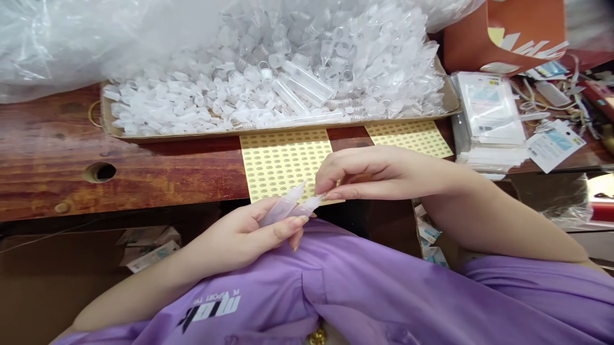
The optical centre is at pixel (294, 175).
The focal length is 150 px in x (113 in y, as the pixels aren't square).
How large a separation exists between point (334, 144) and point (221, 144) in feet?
0.523

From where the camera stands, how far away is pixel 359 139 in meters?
0.235

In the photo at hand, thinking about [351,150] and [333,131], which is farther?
[333,131]

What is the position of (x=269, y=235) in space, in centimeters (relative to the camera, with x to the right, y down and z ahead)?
(-2.1, 6.6, 12.7)

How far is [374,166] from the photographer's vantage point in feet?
0.387

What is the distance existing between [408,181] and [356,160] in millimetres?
44

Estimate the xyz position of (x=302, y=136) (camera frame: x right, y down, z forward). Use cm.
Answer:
(1.2, -7.3, 22.1)

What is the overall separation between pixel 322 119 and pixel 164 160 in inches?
8.49

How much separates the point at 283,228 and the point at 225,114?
193 millimetres

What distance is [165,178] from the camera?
187 millimetres

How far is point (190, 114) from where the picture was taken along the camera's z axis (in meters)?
0.186

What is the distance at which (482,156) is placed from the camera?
0.226 m

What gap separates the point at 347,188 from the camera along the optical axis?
0.133 metres

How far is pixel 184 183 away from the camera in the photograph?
189 mm

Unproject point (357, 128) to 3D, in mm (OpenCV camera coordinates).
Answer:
(97, -95, 238)

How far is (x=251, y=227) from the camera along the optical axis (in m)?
0.134

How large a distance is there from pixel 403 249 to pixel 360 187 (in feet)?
1.568

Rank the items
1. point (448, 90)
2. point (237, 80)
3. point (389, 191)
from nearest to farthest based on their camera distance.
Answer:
point (389, 191) < point (237, 80) < point (448, 90)

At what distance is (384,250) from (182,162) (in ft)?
0.974

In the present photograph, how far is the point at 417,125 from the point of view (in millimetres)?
256

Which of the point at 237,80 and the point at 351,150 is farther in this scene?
the point at 237,80

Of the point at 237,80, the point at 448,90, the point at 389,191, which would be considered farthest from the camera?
the point at 448,90
